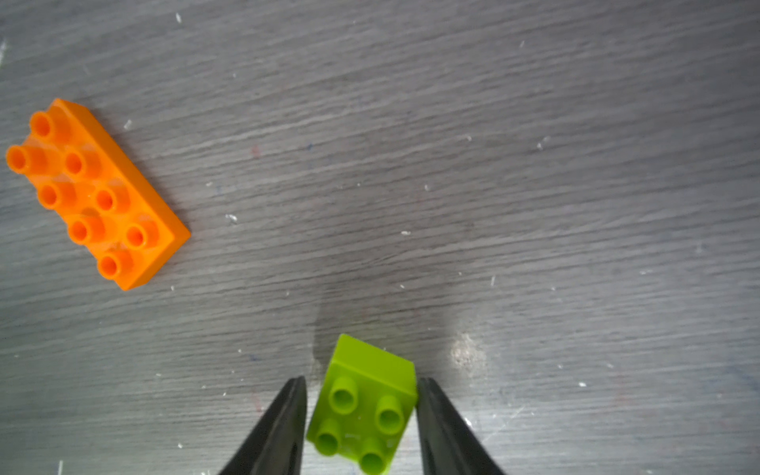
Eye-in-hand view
<question>If x increases rightward in the image, is the image x of the lime green square brick at <366, 411> minus the image x of the orange oblong brick at <98, 193> positive or negative?</question>
<answer>Positive.</answer>
<question>To reach the orange oblong brick at <98, 193> from the image centre, should the gripper move towards or away from the image's right edge?</question>
<answer>Away from.</answer>
<question>Ranking the objects by how close they appear to the image's bottom edge, closest first, does the lime green square brick at <366, 411> rank above the orange oblong brick at <98, 193>?</question>
<answer>Yes.</answer>
